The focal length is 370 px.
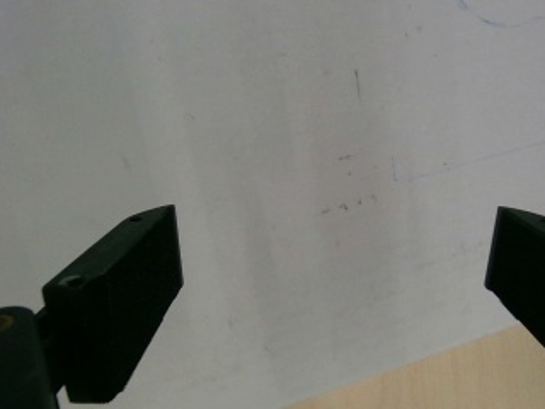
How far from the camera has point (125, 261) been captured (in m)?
0.075

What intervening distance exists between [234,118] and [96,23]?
7.4 cm

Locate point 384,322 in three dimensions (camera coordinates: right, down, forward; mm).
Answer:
(70, 75, 228)

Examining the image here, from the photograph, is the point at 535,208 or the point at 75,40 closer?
the point at 75,40

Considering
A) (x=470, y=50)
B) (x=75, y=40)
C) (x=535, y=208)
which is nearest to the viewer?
(x=75, y=40)

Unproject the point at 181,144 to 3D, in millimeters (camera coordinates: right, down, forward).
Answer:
(-45, -30, 189)

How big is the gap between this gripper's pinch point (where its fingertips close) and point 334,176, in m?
0.096

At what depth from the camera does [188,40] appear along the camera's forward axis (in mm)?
179

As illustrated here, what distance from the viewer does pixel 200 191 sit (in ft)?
0.640

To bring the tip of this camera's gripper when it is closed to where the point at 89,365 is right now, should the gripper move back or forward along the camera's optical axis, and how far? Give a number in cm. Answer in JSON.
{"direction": "back", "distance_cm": 4.4}

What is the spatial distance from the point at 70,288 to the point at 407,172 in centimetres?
18.6

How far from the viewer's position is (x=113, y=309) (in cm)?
7.0

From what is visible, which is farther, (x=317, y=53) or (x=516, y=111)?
(x=516, y=111)

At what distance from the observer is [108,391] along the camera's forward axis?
7.0cm

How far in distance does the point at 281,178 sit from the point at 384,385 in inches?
6.15

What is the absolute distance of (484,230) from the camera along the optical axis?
225 millimetres

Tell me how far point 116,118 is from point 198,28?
0.058 meters

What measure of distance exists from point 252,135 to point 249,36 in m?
0.048

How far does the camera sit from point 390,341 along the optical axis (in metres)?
0.232

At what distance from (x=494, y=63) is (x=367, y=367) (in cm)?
19.9

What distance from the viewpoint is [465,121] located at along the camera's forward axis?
0.208m

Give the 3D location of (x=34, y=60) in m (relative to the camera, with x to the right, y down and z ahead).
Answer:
(-0.106, -0.064, 0.172)

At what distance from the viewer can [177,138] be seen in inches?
7.40

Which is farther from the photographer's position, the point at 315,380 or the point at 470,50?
the point at 315,380

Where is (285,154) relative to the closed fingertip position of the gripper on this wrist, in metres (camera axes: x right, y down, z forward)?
(-0.010, -0.033, 0.086)

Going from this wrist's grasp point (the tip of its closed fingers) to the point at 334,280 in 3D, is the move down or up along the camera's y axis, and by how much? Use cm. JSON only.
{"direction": "down", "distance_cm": 3.8}

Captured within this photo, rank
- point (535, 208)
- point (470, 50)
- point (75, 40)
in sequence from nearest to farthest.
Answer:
point (75, 40)
point (470, 50)
point (535, 208)
